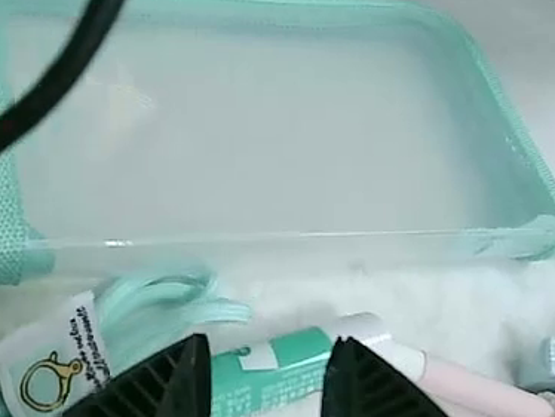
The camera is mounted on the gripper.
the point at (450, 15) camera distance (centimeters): 33.3
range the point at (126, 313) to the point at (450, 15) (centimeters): 22.5
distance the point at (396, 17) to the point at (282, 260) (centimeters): 14.5
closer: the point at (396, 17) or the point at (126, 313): point at (126, 313)
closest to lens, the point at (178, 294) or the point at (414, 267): point at (178, 294)
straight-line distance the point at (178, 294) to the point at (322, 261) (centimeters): 5.5
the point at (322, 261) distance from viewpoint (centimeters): 23.0
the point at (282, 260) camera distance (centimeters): 22.4
